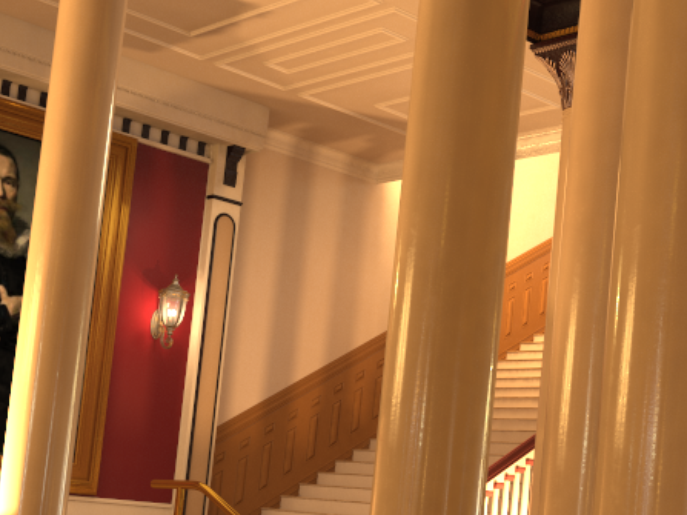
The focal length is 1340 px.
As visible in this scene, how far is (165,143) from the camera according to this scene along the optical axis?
13361mm

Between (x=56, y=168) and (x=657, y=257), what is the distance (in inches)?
162

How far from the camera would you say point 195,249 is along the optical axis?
13.5 m

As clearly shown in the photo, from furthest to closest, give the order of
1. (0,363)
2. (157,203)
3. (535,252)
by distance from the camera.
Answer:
(535,252), (157,203), (0,363)

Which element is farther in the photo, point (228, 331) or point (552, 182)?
point (552, 182)

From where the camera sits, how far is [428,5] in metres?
4.27

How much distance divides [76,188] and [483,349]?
11.1 feet

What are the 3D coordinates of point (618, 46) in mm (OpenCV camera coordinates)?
(955, -727, 4773)

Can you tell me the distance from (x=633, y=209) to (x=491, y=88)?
80cm

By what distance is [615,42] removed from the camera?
478cm

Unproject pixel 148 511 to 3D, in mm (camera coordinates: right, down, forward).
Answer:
(-1852, 2475, 12836)

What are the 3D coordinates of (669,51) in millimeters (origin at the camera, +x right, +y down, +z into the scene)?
(845, -530, 3562)

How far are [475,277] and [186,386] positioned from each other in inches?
374

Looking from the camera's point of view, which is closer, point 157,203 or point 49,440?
point 49,440

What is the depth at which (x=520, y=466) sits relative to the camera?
11.1 meters

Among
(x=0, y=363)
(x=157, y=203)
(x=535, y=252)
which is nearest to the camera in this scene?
(x=0, y=363)

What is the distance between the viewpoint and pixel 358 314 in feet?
50.3

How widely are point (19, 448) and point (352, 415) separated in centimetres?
877

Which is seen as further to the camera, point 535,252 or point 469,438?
point 535,252

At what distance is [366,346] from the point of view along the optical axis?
50.3 feet

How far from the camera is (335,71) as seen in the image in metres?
12.5

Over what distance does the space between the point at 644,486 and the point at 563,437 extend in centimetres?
122

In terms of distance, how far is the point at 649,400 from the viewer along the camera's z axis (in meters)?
3.38
